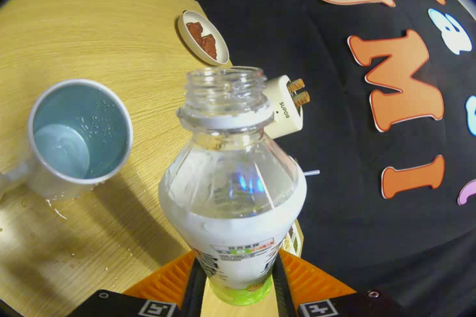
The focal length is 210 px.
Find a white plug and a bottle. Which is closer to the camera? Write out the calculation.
White plug: at (285, 106), depth ≈ 36.8 cm
Bottle: at (232, 182), depth ≈ 7.3 cm
Comparison: 7.3 < 36.8
Answer: bottle
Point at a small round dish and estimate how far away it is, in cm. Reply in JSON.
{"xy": [204, 38], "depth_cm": 47.6}
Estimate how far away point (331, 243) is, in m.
0.80
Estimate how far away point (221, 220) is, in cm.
7.0
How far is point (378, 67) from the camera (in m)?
0.47
